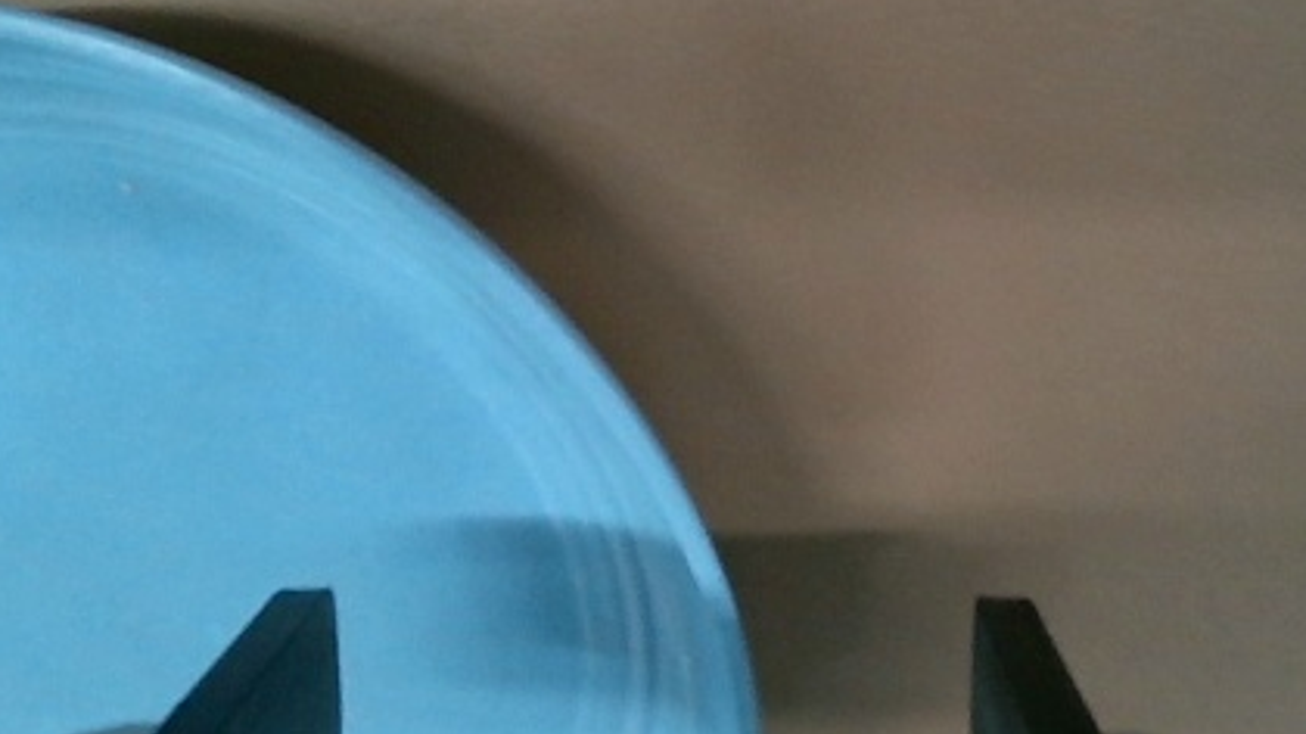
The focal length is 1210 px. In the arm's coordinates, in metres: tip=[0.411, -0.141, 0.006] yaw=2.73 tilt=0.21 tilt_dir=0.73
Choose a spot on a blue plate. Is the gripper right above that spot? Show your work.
Blue plate: pixel (119, 356)
Going straight down, the gripper lands at: (665, 635)
Error right in the image ≈ -0.075 m
Error up in the image ≈ 0.037 m
Image right, in the arm's axes = (cos(yaw), sin(yaw)) = (cos(2.73), sin(2.73)) = (-0.916, 0.400)
Image up, in the arm's axes = (-sin(yaw), cos(yaw)) = (-0.400, -0.916)
Move = error right × image right + error up × image up = -0.075 × (-0.916, 0.400) + 0.037 × (-0.400, -0.916) = (0.054, -0.064) m
New position = tip + move = (0.411, -0.141) + (0.054, -0.064) = (0.465, -0.205) m
Length of the move = √(0.054² + (-0.064)²) = 0.084 m
Lined up (within 0.02 m)? 0.084 ≥ 0.02, so no
